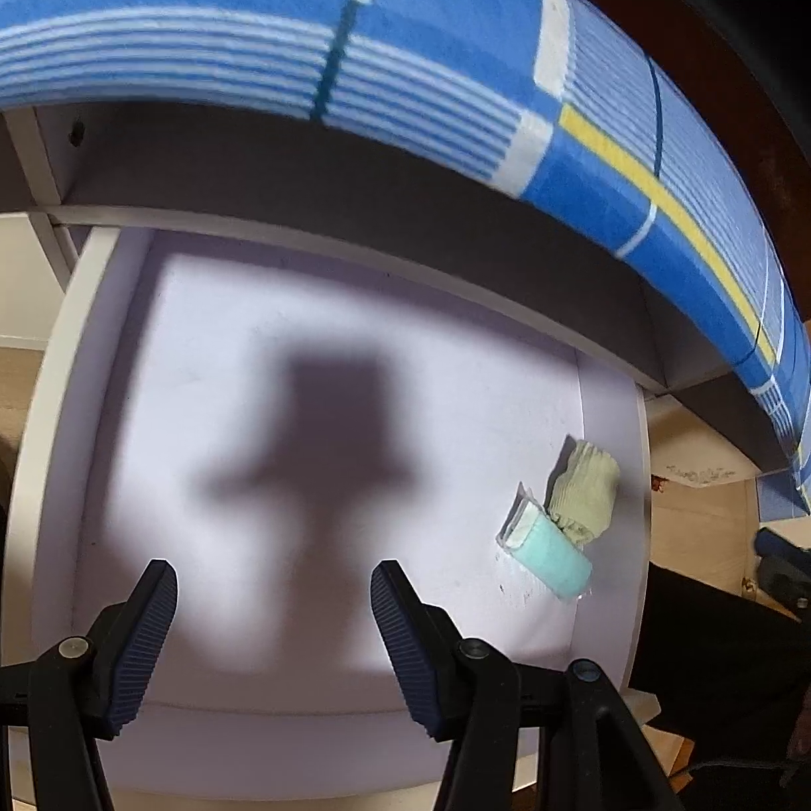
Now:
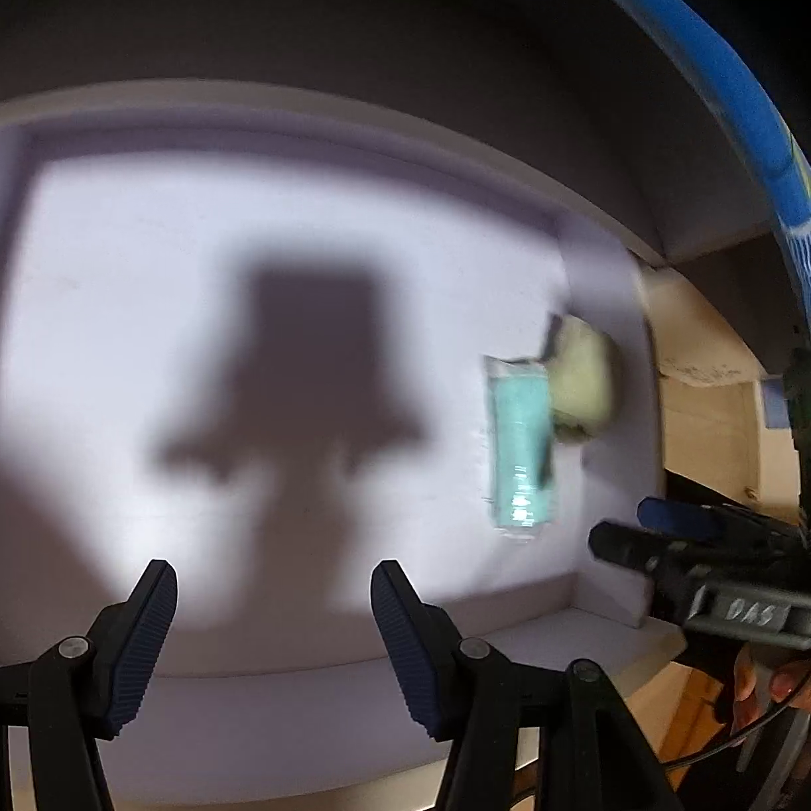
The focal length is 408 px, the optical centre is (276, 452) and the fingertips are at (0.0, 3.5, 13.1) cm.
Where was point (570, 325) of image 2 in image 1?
[580, 446]
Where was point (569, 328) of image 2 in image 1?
[578, 448]
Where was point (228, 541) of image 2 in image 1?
[269, 588]
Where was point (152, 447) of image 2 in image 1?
[206, 485]
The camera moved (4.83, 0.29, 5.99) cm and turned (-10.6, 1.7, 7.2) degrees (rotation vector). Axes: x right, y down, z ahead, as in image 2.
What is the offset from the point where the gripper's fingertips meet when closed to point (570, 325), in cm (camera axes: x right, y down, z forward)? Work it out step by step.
In image 1: (580, 446)
Lens distortion: too large to triangulate
Depth ≈ 22.8 cm
Right of the camera ≈ 21.2 cm
Down from the camera ≈ -9.2 cm
From the fingertips = (right, down, depth) − fingertips = (21.2, -9.2, 22.8) − (0.0, 3.5, 13.1) = (21.2, -12.7, 9.7) cm
Would the fingertips close on that exact spot? no
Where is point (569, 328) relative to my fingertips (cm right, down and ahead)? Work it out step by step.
In image 1: (578, 448)
Lens distortion: too large to triangulate
Depth ≈ 22.9 cm
Right of the camera ≈ 21.1 cm
Down from the camera ≈ -9.0 cm
From the fingertips = (right, down, depth) − fingertips = (21.1, -9.0, 22.9) − (0.0, 3.5, 13.1) = (21.1, -12.5, 9.8) cm
Would the fingertips close on that exact spot? no
